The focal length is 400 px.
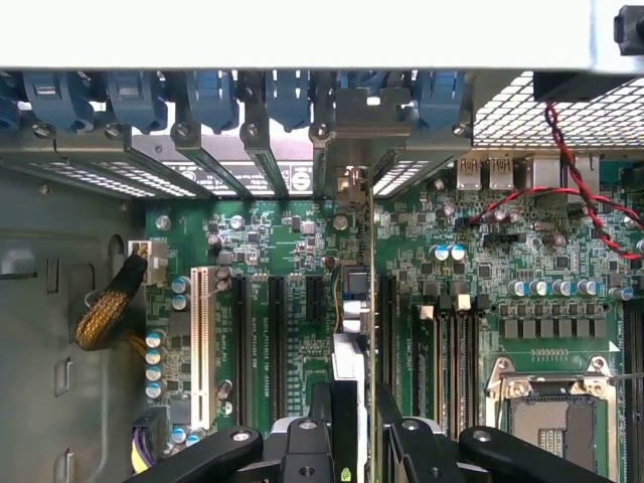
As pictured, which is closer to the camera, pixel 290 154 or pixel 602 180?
pixel 290 154

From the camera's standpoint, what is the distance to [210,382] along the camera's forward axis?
0.702ft

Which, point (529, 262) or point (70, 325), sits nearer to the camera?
point (70, 325)

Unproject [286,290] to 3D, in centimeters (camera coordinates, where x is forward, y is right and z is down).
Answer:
(22.4, -2.0, 2.5)

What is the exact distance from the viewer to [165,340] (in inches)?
8.67

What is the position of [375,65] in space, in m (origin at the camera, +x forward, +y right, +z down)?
(0.076, 0.011, -0.035)

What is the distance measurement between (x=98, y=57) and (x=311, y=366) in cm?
18.6

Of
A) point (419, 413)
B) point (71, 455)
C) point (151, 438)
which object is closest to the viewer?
point (71, 455)

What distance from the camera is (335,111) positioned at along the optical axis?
11.3 centimetres

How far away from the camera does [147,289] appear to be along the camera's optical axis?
0.222 meters

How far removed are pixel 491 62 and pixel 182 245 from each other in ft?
0.616

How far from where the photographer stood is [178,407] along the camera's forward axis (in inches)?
8.56

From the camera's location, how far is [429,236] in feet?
0.743

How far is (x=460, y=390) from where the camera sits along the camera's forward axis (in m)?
0.223

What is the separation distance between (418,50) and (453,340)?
18.2 cm

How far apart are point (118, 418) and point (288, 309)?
104 mm

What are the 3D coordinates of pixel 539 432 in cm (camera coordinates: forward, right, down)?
(22.4, 12.5, 10.6)

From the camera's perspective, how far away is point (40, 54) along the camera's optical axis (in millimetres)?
73

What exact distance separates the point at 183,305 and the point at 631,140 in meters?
0.235

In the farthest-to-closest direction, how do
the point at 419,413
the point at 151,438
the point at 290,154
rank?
1. the point at 419,413
2. the point at 151,438
3. the point at 290,154

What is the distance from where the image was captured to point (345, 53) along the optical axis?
0.075 meters

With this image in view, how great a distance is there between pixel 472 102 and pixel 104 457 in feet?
0.728

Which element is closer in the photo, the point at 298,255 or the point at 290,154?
the point at 290,154
